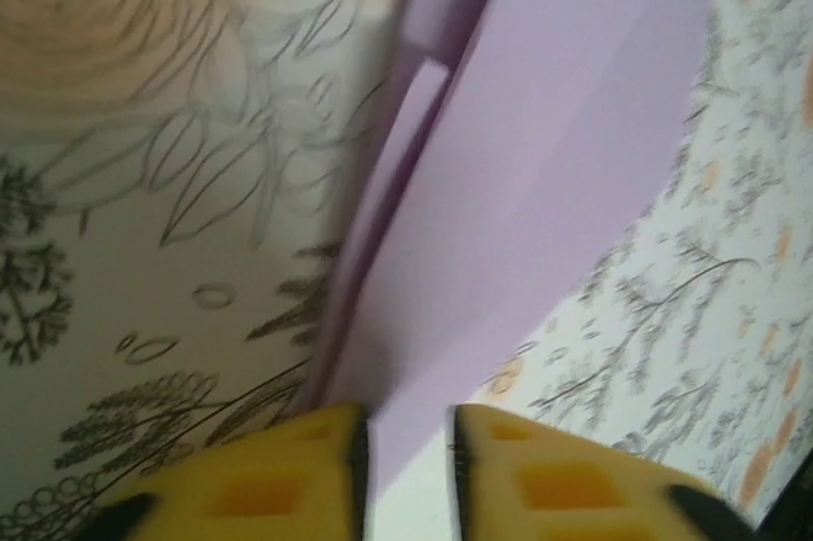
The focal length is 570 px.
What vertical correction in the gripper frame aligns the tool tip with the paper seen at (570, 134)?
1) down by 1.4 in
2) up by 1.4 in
2
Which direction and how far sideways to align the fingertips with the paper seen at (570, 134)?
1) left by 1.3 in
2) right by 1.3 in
2
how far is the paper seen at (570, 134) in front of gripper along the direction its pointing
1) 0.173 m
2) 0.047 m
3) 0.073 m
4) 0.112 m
2
